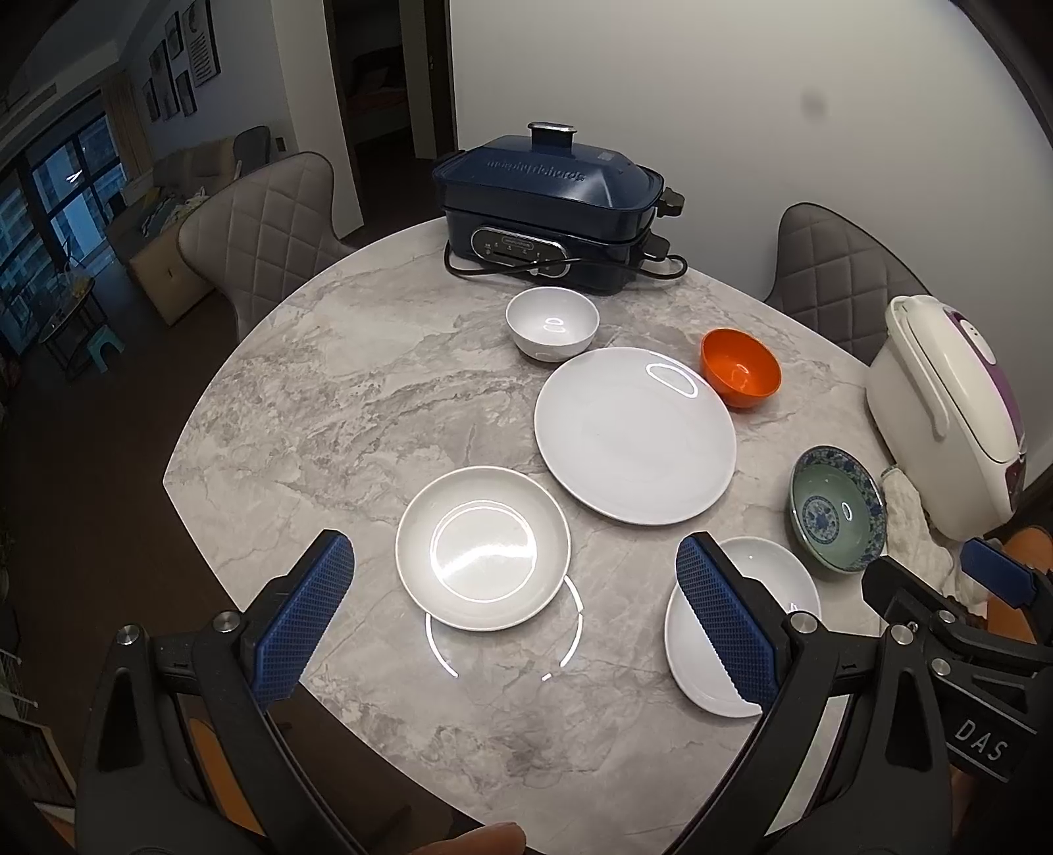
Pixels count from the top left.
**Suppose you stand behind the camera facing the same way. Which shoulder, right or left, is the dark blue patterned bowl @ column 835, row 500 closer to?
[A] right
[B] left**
A

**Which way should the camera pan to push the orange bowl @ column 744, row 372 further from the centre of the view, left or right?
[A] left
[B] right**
A

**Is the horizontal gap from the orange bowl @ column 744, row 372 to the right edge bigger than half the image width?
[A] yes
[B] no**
B

